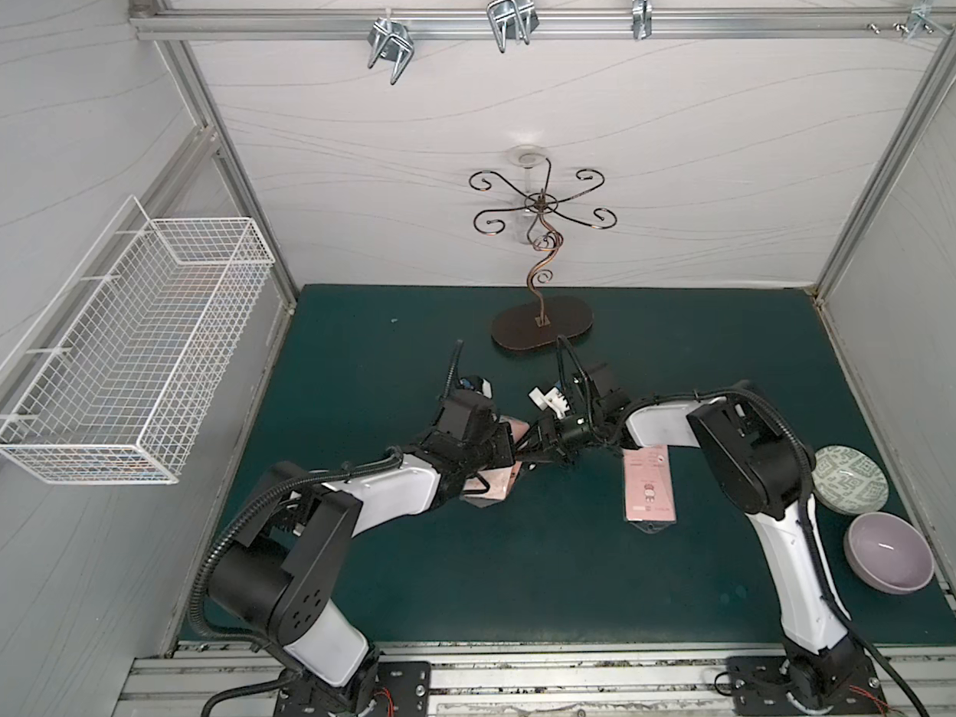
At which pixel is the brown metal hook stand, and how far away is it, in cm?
(554, 322), 116.8 cm
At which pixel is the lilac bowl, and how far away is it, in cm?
(875, 548), 85.7 cm
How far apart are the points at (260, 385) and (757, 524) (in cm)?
97.2
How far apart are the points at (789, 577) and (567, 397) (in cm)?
45.8
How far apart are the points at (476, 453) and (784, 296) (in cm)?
83.7
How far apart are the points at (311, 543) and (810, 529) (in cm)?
50.7
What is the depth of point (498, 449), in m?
0.85
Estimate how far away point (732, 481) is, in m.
0.60
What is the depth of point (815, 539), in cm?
61.9
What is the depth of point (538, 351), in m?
1.13
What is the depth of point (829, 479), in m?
0.94
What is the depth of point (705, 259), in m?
1.21
